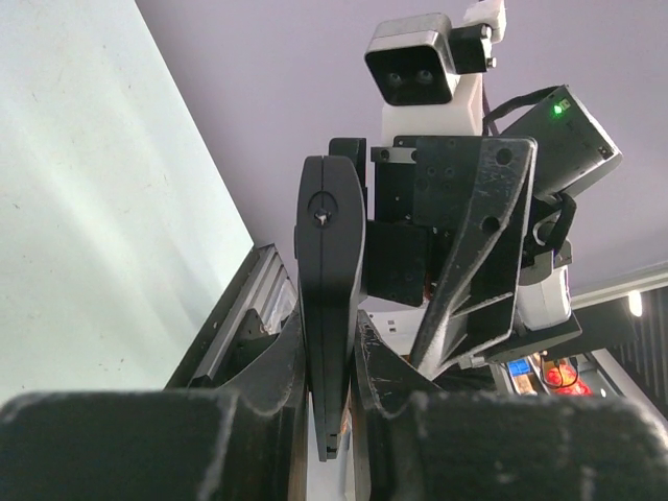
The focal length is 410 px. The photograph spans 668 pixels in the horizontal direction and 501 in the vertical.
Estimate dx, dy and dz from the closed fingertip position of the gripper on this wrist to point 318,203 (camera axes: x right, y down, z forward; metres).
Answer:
(-0.002, -0.028, -0.063)

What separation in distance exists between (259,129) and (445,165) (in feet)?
1.849

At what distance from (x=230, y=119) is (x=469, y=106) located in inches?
22.78

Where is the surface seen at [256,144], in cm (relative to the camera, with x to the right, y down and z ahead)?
(-14.6, -19.6, 72.9)

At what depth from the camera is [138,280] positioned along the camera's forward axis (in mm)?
425

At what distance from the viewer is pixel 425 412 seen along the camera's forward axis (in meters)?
0.040

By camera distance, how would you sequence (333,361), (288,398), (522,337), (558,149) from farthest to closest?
(522,337) > (558,149) > (333,361) > (288,398)

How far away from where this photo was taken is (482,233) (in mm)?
190

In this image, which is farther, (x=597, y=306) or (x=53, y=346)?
(x=597, y=306)

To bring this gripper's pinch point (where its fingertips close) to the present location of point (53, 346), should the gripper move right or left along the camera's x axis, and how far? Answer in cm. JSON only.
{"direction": "left", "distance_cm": 21.8}

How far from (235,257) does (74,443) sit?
0.640 meters

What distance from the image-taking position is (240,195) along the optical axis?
0.773 m

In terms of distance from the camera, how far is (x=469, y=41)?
20.1 cm

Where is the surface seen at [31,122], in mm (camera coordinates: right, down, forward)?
(-267, -114, 352)

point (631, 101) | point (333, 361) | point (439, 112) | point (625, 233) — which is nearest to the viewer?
point (333, 361)

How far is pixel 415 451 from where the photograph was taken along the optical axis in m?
0.045

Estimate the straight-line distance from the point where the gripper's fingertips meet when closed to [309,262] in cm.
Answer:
6.5

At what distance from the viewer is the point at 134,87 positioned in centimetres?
52.0

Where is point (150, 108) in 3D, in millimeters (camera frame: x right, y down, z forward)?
(-251, -196, 543)

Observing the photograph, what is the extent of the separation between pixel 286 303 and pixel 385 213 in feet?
1.848

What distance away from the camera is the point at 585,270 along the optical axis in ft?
2.599

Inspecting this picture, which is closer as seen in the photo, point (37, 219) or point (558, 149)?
point (558, 149)

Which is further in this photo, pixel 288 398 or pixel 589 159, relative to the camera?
pixel 589 159

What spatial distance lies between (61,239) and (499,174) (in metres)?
0.351

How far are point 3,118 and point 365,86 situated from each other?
0.499m

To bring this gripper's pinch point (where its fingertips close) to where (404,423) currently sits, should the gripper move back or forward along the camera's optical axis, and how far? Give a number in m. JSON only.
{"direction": "back", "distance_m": 0.108}

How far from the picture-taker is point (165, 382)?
41.8cm
